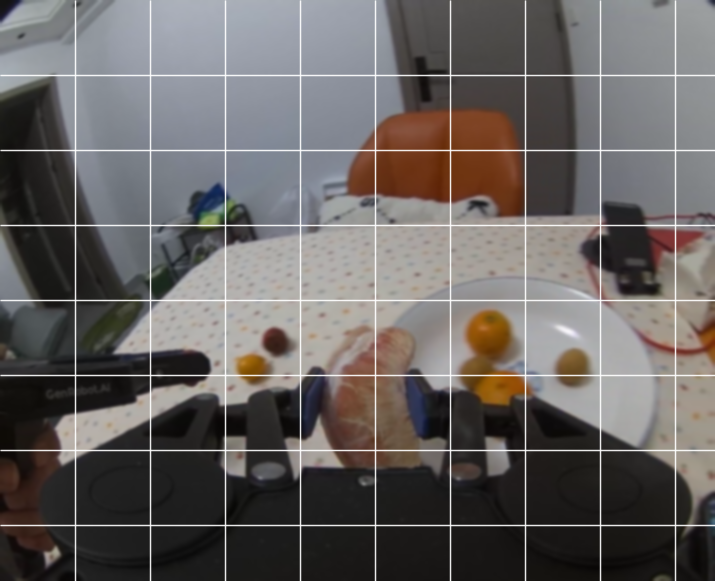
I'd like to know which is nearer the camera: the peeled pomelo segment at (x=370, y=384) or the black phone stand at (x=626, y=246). The peeled pomelo segment.
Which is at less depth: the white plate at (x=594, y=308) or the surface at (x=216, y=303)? The white plate at (x=594, y=308).
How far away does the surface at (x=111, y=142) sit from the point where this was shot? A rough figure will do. 1749 mm.
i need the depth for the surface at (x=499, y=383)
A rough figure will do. 195 mm.
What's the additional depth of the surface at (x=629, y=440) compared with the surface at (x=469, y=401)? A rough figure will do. 52 mm.
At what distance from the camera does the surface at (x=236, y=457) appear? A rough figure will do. 223 mm.
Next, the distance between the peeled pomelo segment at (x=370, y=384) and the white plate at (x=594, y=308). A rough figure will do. 227 mm.
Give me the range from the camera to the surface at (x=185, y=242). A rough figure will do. 2060 mm.
